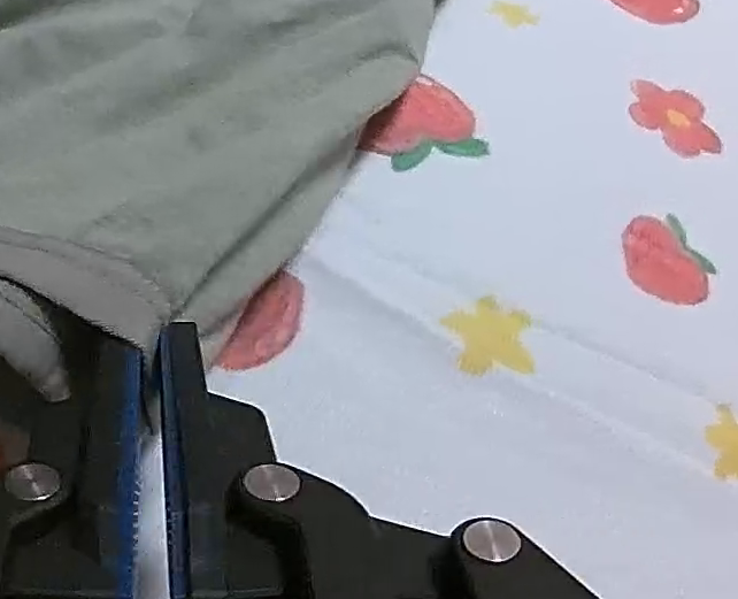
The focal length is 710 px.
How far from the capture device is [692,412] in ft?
0.566

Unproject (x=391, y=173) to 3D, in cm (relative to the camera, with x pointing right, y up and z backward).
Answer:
(0.7, 3.4, -20.0)

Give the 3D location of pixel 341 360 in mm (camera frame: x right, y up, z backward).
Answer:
(-6, -14, -163)

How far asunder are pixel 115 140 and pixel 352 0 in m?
0.096

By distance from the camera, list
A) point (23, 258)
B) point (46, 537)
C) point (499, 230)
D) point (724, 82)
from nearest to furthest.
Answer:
point (46, 537)
point (23, 258)
point (499, 230)
point (724, 82)

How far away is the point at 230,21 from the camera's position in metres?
0.205

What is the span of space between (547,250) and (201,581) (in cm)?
14.2

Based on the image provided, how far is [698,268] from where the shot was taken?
20.1cm

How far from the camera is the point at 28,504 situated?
0.245 feet

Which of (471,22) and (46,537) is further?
(471,22)

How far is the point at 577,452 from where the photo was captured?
16.1 cm

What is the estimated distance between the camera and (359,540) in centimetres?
8.0

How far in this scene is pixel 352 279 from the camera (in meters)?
0.176

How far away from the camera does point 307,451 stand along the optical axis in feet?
0.488

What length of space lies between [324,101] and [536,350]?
87 millimetres

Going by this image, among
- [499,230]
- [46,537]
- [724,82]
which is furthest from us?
[724,82]

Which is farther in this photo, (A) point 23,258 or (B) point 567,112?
(B) point 567,112

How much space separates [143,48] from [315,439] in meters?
0.125

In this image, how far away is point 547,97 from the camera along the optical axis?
9.22 inches

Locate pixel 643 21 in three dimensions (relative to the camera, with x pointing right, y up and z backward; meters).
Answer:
(0.124, 0.109, -0.281)

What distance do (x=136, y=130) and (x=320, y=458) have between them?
9.6 centimetres
